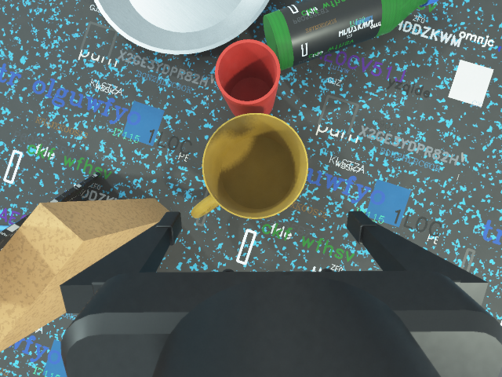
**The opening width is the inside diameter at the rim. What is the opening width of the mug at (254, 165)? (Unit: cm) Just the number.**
9.0

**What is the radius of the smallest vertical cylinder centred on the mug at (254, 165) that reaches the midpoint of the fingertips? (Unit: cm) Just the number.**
4.2

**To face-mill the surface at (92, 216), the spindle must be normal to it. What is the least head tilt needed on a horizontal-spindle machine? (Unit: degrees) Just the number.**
0

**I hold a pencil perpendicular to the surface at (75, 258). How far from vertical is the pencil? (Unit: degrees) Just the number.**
90

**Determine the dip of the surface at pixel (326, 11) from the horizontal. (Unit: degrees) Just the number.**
3

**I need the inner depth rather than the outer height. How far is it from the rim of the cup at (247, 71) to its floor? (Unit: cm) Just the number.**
7.0

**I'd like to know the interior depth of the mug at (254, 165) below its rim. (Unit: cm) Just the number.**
7.8

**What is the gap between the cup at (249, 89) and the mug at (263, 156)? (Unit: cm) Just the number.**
1.1

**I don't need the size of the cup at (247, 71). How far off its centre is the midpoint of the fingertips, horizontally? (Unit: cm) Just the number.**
12.8

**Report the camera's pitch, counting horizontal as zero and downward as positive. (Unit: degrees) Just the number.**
87

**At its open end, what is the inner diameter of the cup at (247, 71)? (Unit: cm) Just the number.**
5.4

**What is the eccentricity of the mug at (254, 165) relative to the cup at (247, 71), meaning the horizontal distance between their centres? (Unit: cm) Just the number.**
8.7

